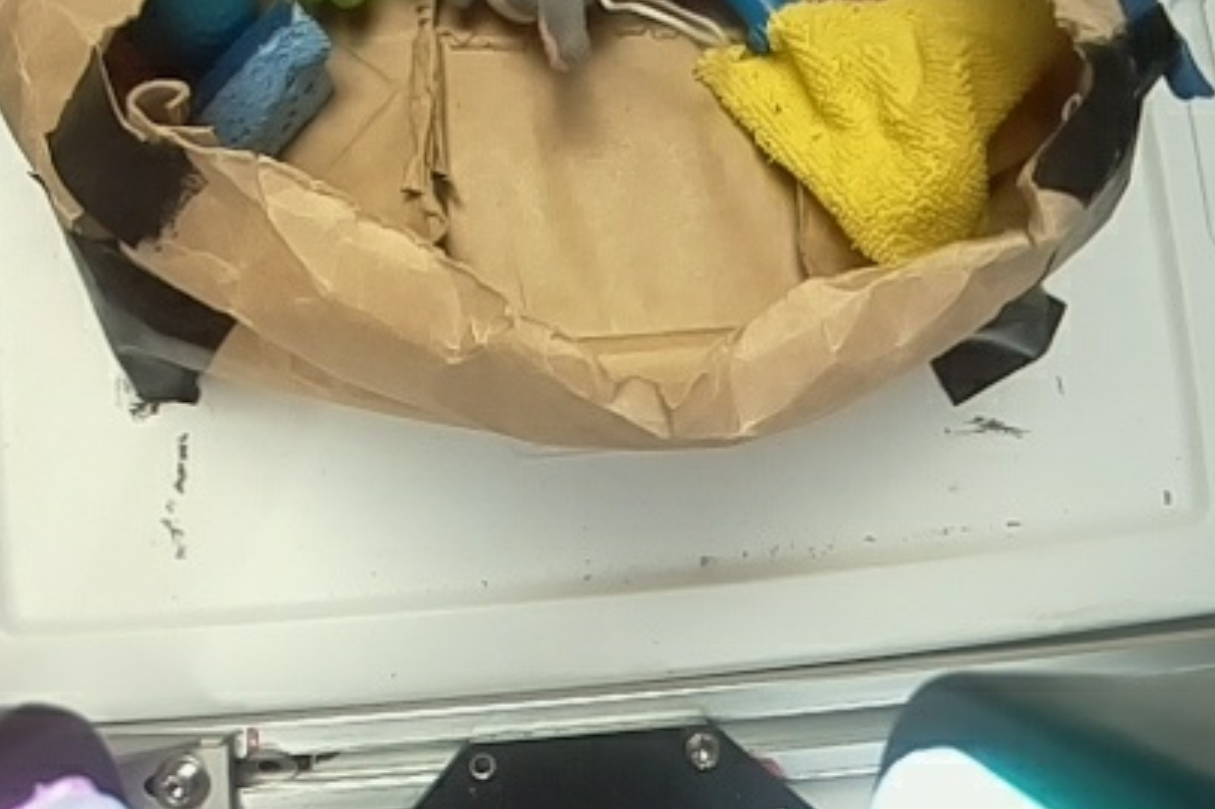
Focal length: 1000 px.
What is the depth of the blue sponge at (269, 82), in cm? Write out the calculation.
True size ≈ 2.8 cm
Opposite edges: (231, 49), (310, 119)
Size in pixels = √((310 - 231)² + (119 - 49)²) = 106 px
Depth = focal length × true size / size in pixels = 1000 × 2.8 / 106 = 26.4 cm
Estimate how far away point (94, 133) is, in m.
0.175
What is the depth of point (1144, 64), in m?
0.169
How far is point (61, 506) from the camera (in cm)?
28.7
